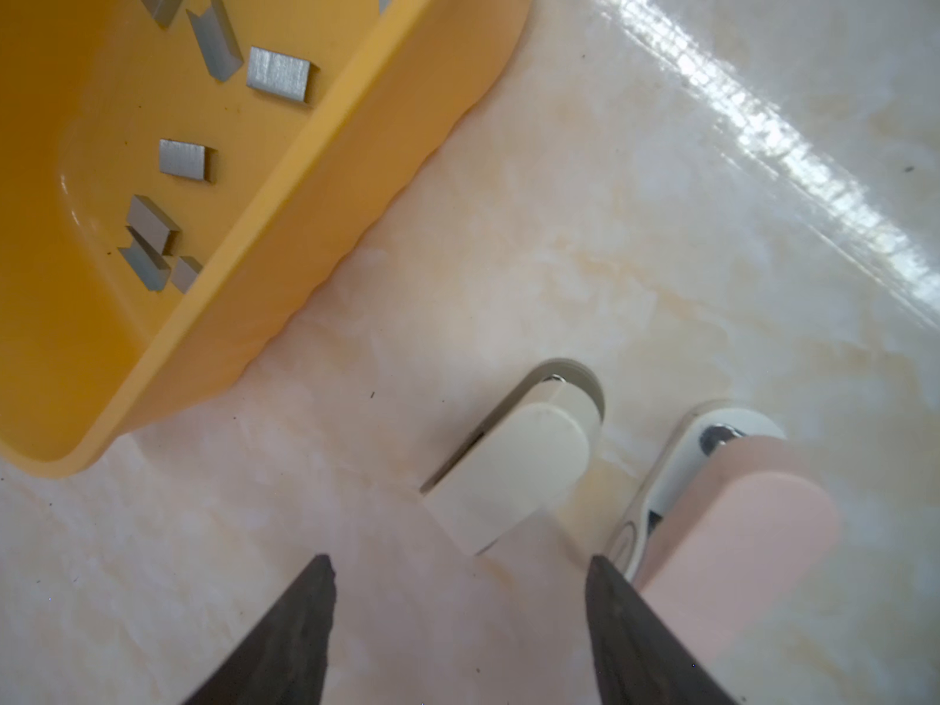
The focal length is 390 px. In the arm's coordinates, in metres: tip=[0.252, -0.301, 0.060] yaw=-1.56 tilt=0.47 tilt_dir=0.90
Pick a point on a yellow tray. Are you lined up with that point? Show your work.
Yellow tray: at (54, 89)
Spot straight below the gripper: (480, 529)
Error right in the picture ≈ -0.202 m
Error up in the picture ≈ 0.144 m
Picture right, in the arm's axes = (cos(yaw), sin(yaw)) = (cos(-1.56), sin(-1.56)) = (0.011, -1.000)
Picture up, in the arm's axes = (-sin(yaw), cos(yaw)) = (1.000, 0.011)
Move = error right * picture right + error up * picture up = -0.202 * (0.011, -1.000) + 0.144 * (1.000, 0.011) = (0.142, 0.204) m
Target = tip + move = (0.252, -0.301) + (0.142, 0.204) = (0.394, -0.097) m
Distance to move = sqrt(0.142^2 + 0.204^2) = 0.249 m
Lined up (within 0.02 m)? 0.249 >= 0.02, so no
